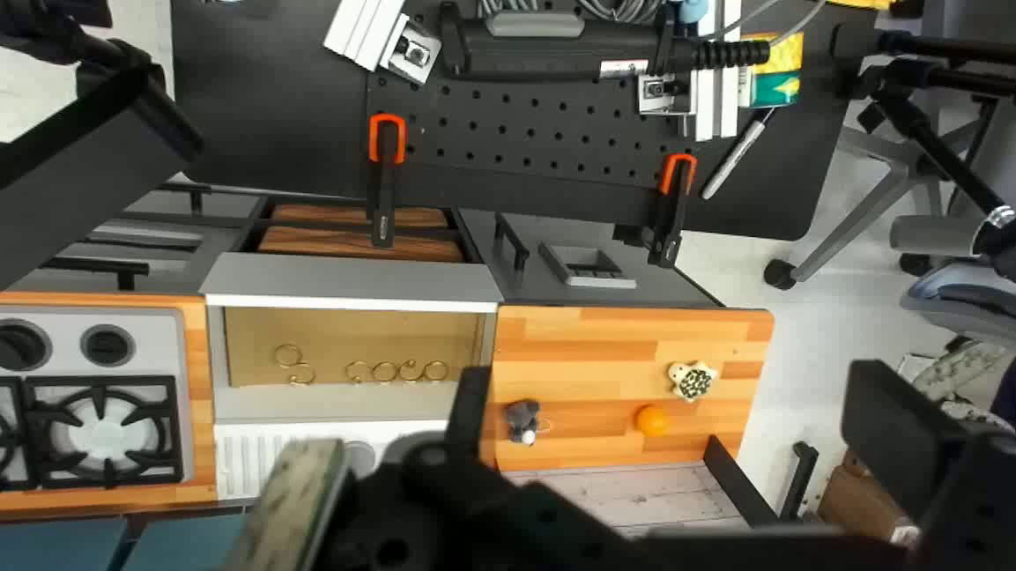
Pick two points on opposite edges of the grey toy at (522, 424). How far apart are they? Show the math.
Actual size ≈ 5.9 cm
Edge pixels: (522, 400), (522, 443)
Size in the image = 443 − 400 = 43 px
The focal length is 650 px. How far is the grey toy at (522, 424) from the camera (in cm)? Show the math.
Depth = focal length × actual size / size in the image = 650 × 5.9 / 43 = 89.2 cm
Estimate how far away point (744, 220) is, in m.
0.69
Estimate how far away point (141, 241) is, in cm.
88.8
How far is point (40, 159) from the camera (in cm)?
34.4
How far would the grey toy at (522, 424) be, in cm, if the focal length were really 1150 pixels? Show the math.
Depth = focal length × actual size / size in the image = 1150 × 5.9 / 43 = 157.8 cm
